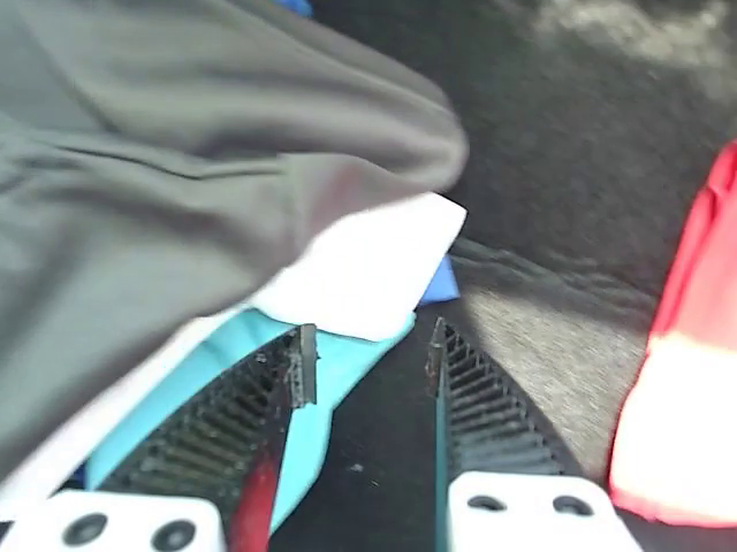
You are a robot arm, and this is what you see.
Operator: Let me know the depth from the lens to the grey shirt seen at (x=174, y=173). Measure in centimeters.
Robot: 19.6 centimeters
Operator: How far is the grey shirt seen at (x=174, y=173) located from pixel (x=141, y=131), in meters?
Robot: 0.019 meters
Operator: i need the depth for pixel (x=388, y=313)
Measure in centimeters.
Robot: 20.8 centimeters
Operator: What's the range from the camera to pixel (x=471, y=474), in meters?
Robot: 0.082 meters
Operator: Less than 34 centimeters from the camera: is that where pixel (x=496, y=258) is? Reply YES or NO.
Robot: YES
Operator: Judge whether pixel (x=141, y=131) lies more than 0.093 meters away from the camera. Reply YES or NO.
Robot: YES
